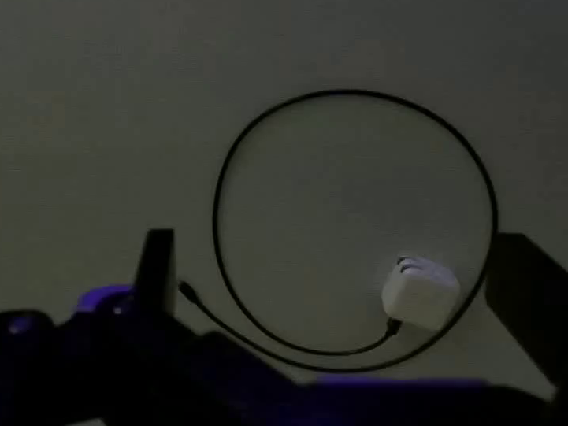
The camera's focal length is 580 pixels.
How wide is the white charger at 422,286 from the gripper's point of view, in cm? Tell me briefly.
The physical width of the white charger at 422,286 comes out to 5.4 centimetres.
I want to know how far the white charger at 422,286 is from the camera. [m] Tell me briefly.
The white charger at 422,286 lies at roughly 0.434 metres from the camera.
